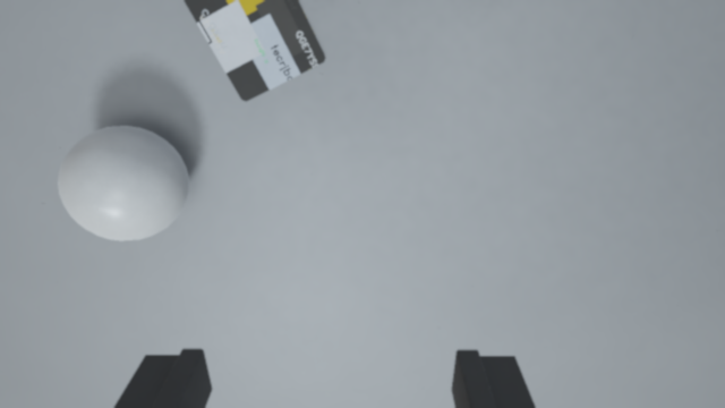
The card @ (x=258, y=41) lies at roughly 23.1 centimetres from the camera.
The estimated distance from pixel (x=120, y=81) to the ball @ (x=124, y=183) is 7.2 centimetres.
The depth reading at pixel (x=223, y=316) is 30.6 centimetres.
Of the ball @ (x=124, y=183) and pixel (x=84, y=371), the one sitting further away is pixel (x=84, y=371).
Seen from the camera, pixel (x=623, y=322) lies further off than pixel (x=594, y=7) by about 8.4 centimetres.
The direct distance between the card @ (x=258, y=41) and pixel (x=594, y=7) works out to 17.9 centimetres.
